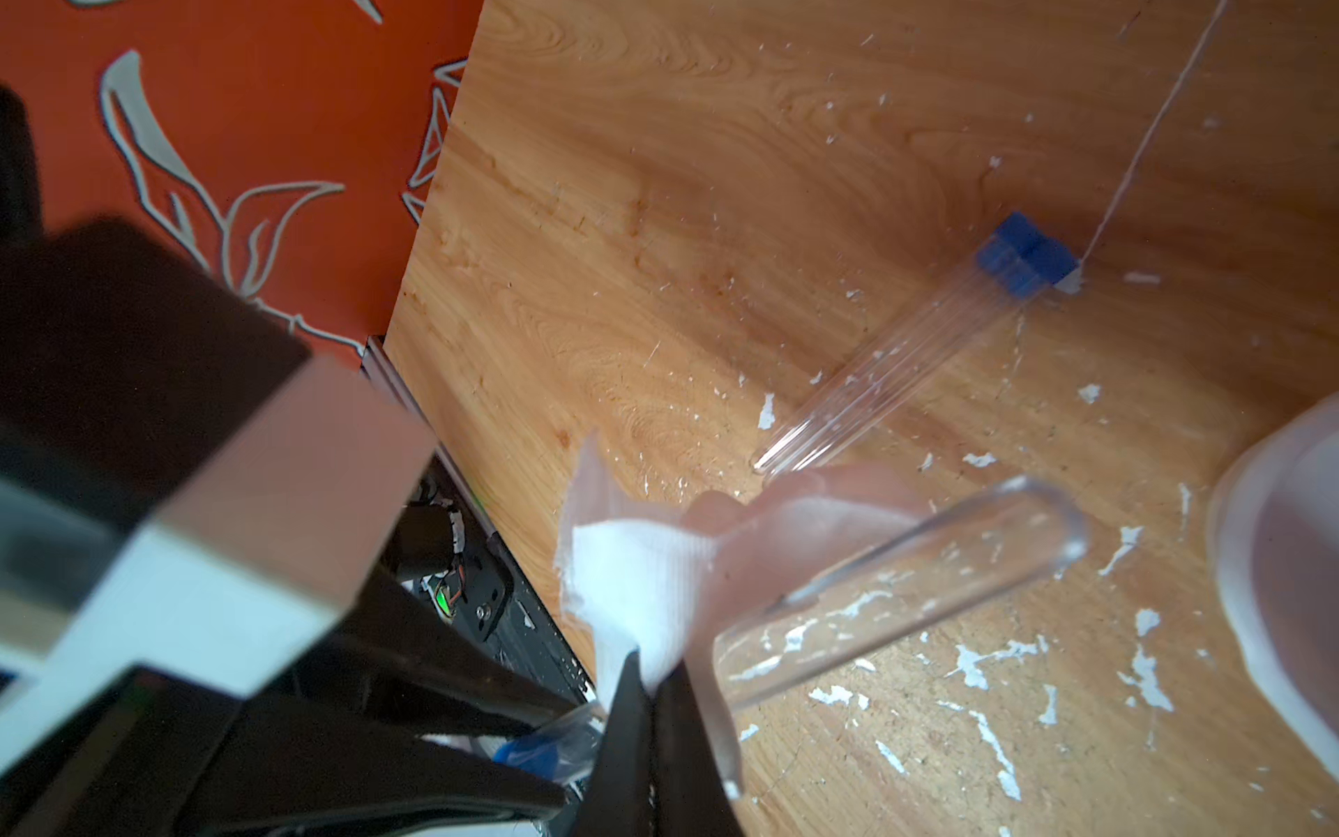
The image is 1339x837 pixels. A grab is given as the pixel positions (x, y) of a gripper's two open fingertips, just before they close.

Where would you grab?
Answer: [[972, 303], [1070, 216]]

